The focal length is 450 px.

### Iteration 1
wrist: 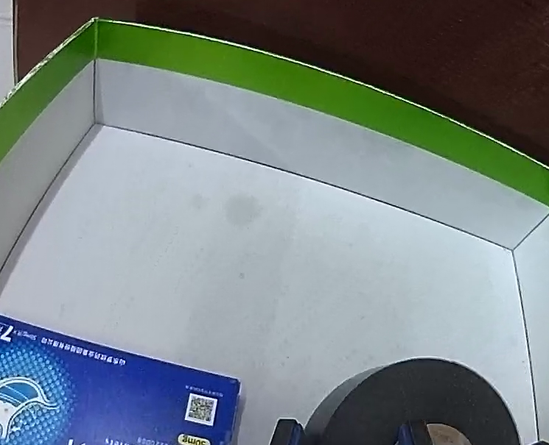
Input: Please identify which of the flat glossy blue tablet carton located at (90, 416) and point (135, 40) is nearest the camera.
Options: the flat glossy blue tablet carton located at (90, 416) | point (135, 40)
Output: the flat glossy blue tablet carton located at (90, 416)

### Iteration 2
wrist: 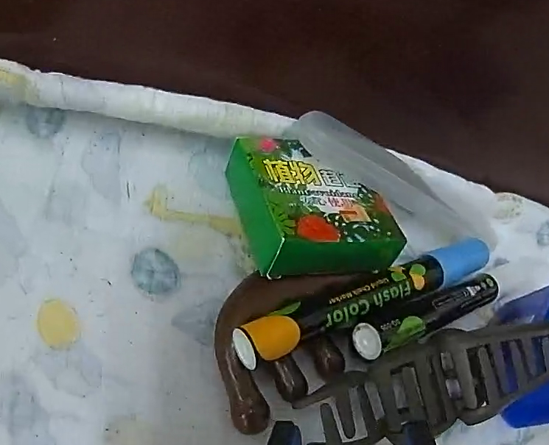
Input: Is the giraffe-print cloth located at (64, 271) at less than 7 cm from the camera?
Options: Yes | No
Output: No
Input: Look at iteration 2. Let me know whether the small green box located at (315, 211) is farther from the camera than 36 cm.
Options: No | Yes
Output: No

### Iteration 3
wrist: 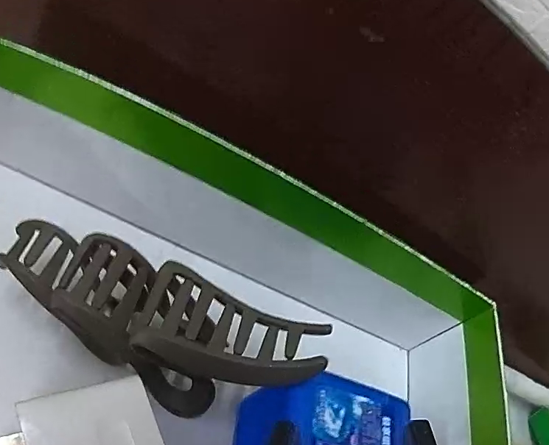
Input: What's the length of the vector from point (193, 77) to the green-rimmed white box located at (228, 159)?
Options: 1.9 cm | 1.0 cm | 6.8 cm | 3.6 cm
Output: 3.6 cm
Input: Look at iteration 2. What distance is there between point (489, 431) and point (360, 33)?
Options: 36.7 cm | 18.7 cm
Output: 18.7 cm

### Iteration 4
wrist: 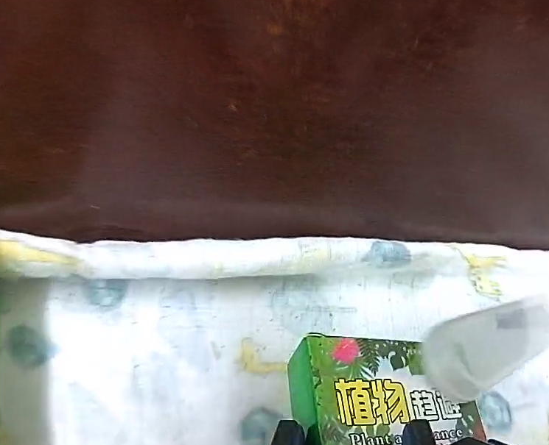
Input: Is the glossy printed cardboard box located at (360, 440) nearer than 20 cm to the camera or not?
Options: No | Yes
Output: Yes
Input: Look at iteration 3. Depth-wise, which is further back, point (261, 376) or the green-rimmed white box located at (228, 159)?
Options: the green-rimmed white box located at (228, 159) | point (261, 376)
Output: the green-rimmed white box located at (228, 159)

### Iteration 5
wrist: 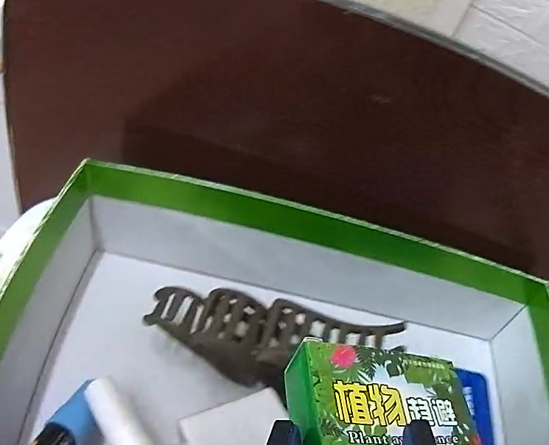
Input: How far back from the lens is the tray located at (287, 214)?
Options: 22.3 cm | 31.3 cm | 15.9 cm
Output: 22.3 cm
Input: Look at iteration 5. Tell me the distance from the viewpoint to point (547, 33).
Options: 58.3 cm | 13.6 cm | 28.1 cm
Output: 58.3 cm
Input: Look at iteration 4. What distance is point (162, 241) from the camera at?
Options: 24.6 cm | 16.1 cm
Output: 16.1 cm
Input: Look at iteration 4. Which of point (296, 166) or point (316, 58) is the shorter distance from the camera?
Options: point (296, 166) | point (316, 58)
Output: point (316, 58)
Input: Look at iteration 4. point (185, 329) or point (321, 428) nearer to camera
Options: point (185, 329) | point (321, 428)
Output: point (321, 428)
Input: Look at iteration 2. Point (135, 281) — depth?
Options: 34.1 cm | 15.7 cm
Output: 15.7 cm
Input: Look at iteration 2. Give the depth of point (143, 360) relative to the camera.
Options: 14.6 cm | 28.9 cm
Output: 14.6 cm
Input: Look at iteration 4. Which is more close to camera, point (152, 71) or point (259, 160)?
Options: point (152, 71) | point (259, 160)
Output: point (152, 71)
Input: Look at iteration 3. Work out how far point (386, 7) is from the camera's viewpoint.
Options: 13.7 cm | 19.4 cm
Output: 13.7 cm
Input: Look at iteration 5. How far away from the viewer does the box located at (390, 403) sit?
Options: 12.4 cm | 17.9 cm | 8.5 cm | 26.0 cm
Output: 12.4 cm
